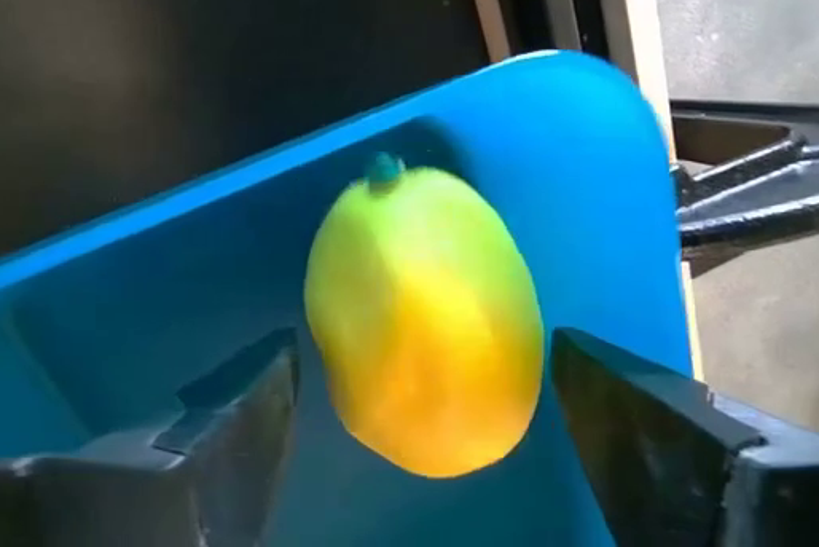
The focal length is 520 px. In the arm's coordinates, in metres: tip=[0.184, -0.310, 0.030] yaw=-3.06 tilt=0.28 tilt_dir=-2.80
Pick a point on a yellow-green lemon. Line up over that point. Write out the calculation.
Yellow-green lemon: at (423, 318)
Where the gripper would land: (435, 350)
Offset right in the picture ≈ -0.008 m
Offset up in the picture ≈ 0.013 m
Picture right, in the arm's axes = (cos(yaw), sin(yaw)) = (cos(-3.06), sin(-3.06)) = (-0.997, -0.082)
Picture up, in the arm's axes = (-sin(yaw), cos(yaw)) = (0.082, -0.997)
Move = offset right * picture right + offset up * picture up = -0.008 * (-0.997, -0.082) + 0.013 * (0.082, -0.997) = (0.009, -0.012) m
Goal = tip + move = (0.184, -0.310) + (0.009, -0.012) = (0.193, -0.322) m
Length of the move = sqrt(0.009^2 + (-0.012)^2) = 0.015 m
Already lined up (within 0.02 m)? 0.015 < 0.02, so yes
